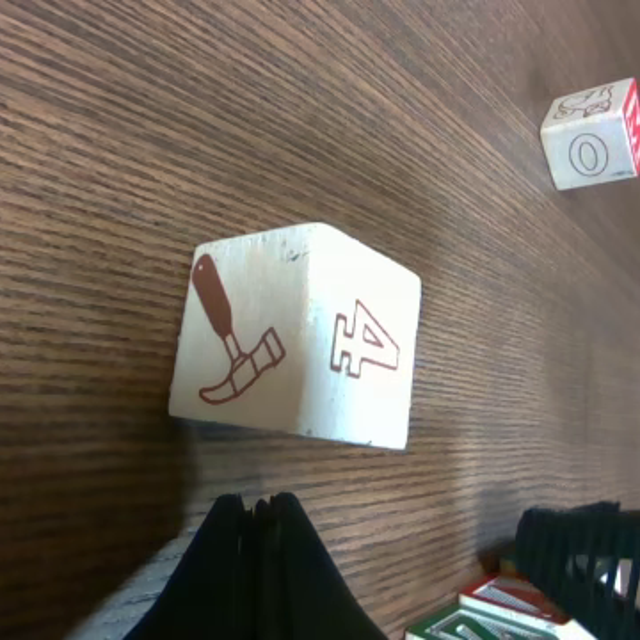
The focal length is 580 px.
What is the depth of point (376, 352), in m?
0.091
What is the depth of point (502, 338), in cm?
20.1
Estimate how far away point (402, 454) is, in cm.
15.3
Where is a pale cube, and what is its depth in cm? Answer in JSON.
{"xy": [297, 345], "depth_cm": 8.1}
